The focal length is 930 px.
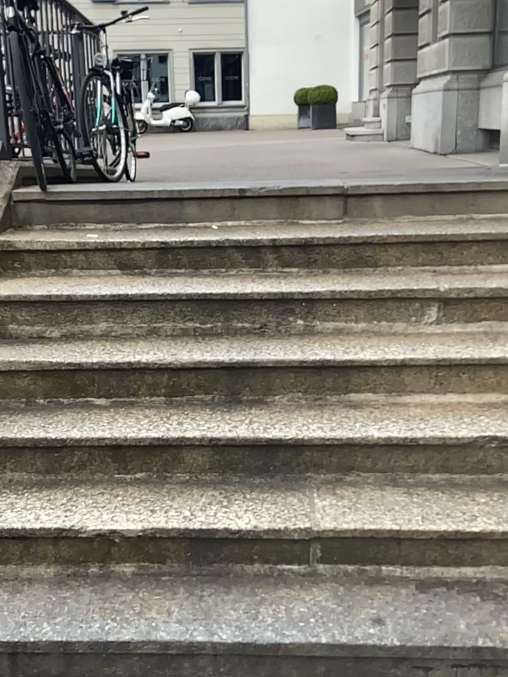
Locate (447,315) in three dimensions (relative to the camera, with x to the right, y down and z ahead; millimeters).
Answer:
(736, -87, 3582)

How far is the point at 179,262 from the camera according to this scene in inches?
154

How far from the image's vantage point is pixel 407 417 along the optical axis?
314cm

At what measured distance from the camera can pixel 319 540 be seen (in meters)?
2.82

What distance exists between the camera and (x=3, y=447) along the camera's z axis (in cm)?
312

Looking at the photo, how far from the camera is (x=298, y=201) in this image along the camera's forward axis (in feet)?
13.5

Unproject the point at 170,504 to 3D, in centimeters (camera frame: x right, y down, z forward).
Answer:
(-26, 52, 291)

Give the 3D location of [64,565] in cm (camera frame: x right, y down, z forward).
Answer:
(-57, 69, 278)

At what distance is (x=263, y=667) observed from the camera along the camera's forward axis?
2.54 metres

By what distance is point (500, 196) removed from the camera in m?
4.03

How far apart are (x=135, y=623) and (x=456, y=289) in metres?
1.88

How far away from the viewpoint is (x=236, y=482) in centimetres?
299

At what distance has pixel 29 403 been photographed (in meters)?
3.25

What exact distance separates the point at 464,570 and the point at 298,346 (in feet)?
3.45
